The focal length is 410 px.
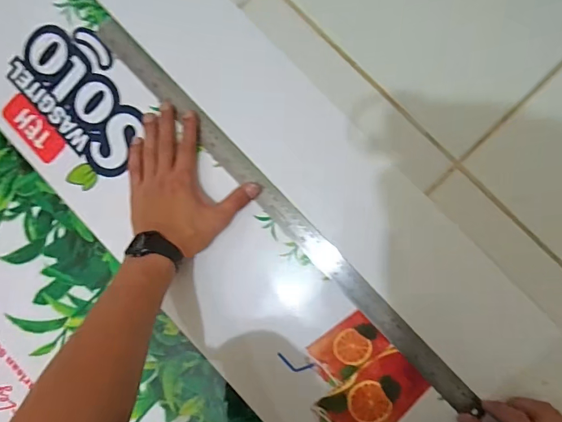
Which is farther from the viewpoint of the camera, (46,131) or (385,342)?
(46,131)

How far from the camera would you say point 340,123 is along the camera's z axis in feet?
1.574

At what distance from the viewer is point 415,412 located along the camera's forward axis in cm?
43.9

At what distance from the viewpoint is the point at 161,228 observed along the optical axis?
1.439ft

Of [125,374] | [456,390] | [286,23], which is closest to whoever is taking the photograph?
[125,374]

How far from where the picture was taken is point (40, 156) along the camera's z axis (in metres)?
0.513

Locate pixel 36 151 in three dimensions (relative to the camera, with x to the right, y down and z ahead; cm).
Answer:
(-30.4, -7.2, 51.4)

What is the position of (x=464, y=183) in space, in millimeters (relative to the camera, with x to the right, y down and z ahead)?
(197, -29, 448)

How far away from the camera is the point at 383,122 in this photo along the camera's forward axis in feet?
1.517

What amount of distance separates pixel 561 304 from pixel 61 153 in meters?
0.592

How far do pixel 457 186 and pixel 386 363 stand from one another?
210 millimetres

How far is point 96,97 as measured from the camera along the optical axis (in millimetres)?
509

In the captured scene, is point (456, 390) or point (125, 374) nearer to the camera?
point (125, 374)

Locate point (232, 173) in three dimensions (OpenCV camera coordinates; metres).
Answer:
(-0.057, -0.043, 0.485)

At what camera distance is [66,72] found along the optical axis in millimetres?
513

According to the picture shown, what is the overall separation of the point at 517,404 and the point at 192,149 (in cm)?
43.8

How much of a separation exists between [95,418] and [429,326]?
61.5 cm

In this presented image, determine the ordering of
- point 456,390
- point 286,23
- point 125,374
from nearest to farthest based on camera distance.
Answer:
point 125,374 < point 456,390 < point 286,23

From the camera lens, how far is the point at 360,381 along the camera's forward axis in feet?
1.481

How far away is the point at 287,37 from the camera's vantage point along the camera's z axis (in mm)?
490

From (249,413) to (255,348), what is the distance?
8.0 cm

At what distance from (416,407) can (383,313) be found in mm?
109

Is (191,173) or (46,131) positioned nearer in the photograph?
(191,173)
